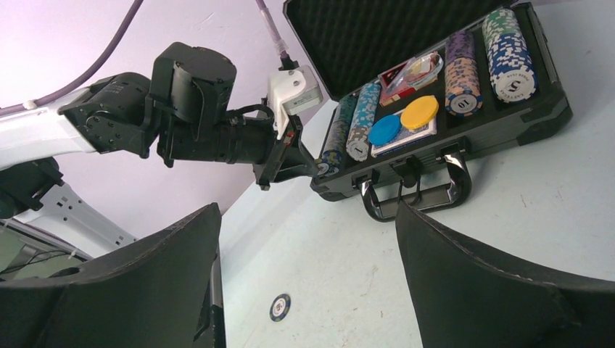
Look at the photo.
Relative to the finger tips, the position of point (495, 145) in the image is higher.
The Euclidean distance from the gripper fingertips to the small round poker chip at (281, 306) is 355 millimeters.
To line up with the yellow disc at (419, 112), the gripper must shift right.
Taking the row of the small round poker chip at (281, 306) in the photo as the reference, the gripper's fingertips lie above it.
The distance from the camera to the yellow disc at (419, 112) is 392 millimeters.
